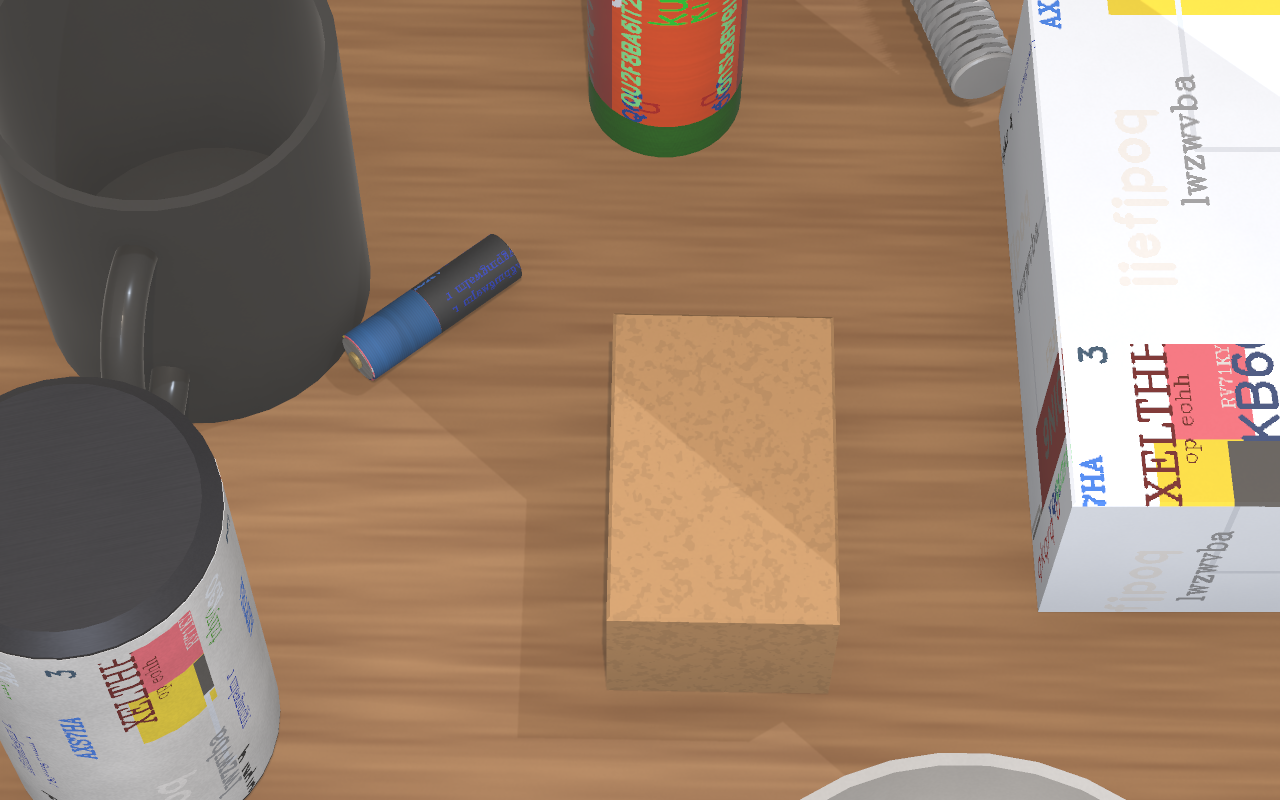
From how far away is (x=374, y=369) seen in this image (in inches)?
28.54

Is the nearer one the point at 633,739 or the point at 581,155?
the point at 633,739

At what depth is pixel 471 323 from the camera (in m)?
0.74

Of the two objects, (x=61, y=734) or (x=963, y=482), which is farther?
(x=963, y=482)

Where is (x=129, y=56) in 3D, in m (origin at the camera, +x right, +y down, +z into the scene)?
(-0.133, -0.089, 0.721)

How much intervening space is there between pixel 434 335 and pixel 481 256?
2.5cm

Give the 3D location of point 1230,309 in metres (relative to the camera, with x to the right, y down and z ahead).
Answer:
(0.144, -0.022, 0.676)

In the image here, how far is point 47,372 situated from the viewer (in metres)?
0.73

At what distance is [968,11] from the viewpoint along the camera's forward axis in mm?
760

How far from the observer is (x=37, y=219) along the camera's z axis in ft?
2.16

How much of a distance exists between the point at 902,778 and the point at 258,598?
0.17 m

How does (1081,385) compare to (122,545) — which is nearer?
(122,545)

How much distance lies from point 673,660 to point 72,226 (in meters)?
0.18

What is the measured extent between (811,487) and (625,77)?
0.14 metres

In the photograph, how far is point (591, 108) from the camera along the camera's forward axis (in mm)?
775

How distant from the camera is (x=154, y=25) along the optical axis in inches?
28.10

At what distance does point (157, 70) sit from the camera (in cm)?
73.1
